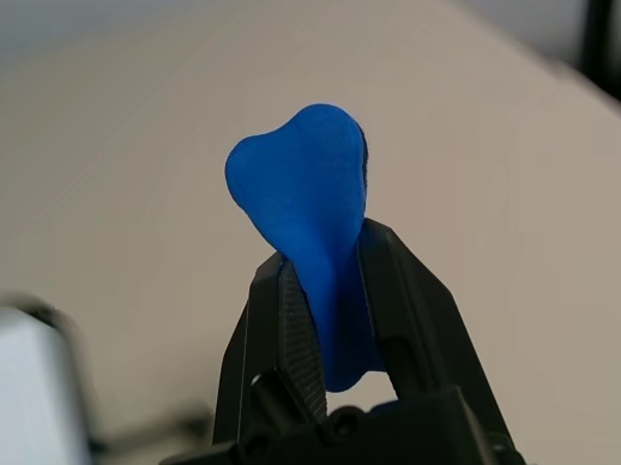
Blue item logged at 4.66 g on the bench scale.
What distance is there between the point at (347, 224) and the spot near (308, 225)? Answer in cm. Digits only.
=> 1.0
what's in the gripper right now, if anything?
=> a blue, bone-shaped object
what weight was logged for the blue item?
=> 4.66 g
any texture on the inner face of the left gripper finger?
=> Yes, it has fine ridges on it.
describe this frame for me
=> A black two-finger gripper is pinching a blue object with a two-lobed top over a blurry, plain beige surface.
